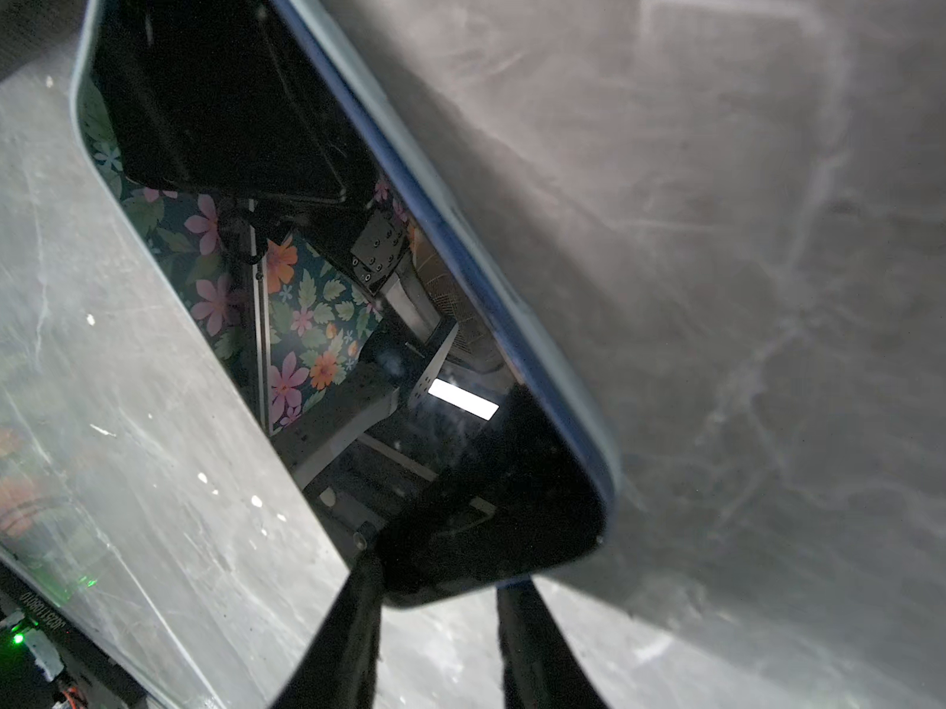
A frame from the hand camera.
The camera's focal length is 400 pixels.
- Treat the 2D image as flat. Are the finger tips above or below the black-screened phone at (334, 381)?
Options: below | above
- below
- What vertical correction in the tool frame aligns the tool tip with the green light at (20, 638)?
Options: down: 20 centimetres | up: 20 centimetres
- down: 20 centimetres
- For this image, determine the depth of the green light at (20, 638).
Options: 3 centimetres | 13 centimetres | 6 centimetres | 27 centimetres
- 27 centimetres
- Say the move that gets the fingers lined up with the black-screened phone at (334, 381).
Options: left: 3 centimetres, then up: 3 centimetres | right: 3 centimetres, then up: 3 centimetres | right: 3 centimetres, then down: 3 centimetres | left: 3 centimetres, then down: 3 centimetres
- left: 3 centimetres, then up: 3 centimetres
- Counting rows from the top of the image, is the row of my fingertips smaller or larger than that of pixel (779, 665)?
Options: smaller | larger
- smaller
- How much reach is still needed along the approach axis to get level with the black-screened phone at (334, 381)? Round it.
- 3 centimetres
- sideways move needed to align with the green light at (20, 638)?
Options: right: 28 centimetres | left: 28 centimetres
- left: 28 centimetres
